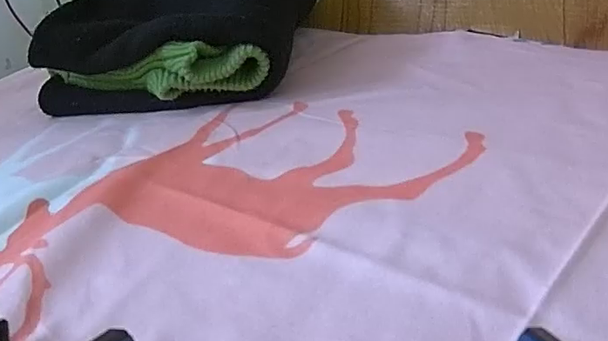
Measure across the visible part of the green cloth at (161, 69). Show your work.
Physical span ~ 3.0 cm
Opposite edges: (159, 47), (164, 99)
Span in pixels = sqrt((164 - 159)**2 + (99 - 47)**2) = 52 px
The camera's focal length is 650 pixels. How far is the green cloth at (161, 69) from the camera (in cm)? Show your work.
Distance = focal length * physical span / span in pixels = 650 * 3.0 / 52 = 37.5 cm
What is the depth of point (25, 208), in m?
0.284
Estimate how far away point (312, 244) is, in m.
0.223
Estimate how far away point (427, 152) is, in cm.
27.1
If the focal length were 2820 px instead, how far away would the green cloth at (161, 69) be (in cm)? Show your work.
Distance = focal length * physical span / span in pixels = 2820 * 3.0 / 52 = 162.7 cm
